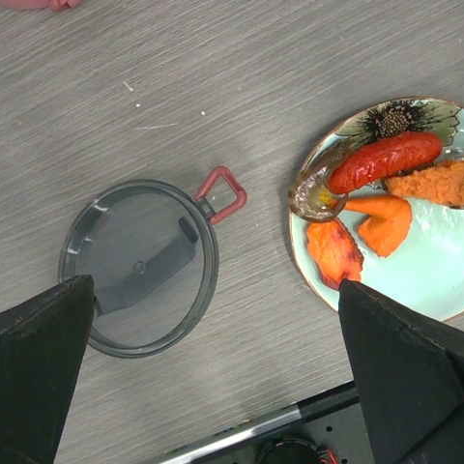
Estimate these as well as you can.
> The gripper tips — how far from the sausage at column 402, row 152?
239 mm
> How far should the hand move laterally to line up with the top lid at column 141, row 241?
70 mm left
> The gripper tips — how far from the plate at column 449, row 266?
301 mm
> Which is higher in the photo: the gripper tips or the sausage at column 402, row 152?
the sausage at column 402, row 152
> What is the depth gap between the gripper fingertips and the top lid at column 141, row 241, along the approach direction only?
156 mm
